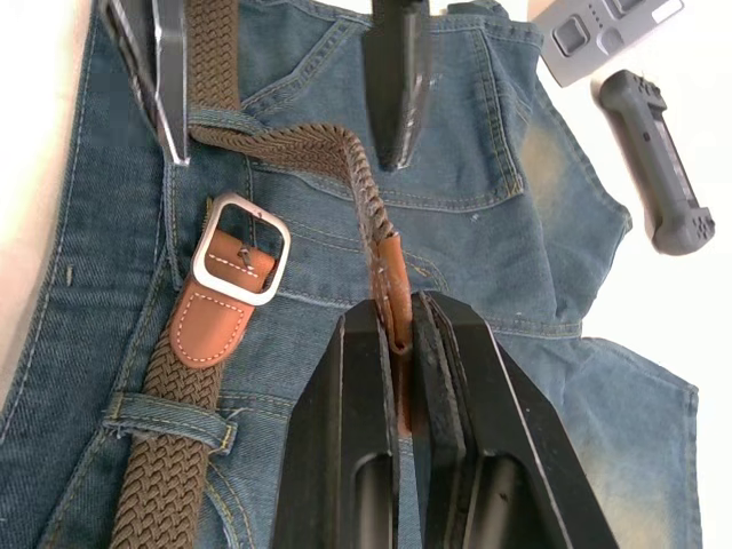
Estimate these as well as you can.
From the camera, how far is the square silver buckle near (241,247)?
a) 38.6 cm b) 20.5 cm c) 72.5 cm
b
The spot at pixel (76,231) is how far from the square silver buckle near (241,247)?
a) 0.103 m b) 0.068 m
b
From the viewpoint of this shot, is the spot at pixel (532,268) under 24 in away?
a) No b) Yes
b
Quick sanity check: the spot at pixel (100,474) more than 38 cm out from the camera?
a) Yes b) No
b
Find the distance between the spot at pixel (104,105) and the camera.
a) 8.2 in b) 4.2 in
a
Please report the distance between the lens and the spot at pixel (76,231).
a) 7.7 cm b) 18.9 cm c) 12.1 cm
b
